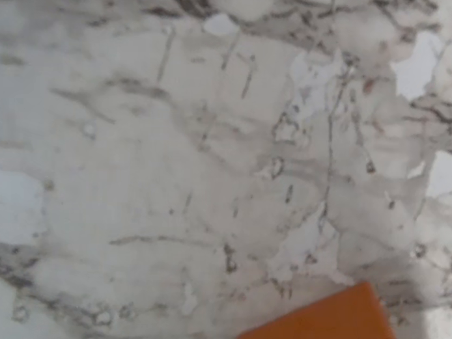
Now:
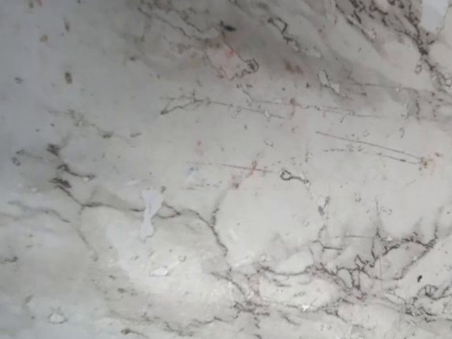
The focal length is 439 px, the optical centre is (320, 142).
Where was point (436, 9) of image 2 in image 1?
[17, 202]
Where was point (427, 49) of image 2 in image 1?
[28, 277]
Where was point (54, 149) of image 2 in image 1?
out of view
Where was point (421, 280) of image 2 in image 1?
out of view
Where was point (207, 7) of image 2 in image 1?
out of view
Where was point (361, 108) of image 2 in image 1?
out of view
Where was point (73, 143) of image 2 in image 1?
out of view
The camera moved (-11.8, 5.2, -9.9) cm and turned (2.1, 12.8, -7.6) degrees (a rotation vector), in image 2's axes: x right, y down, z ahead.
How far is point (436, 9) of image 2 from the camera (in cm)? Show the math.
Match in image 1: (17, 202)
Lens distortion: small, but non-square pixels can throw off triangulation
Depth by eye ≈ 16.6 cm
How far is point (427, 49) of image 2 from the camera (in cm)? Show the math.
Match in image 1: (28, 277)
Lens distortion: small, but non-square pixels can throw off triangulation
Depth by eye ≈ 16.8 cm
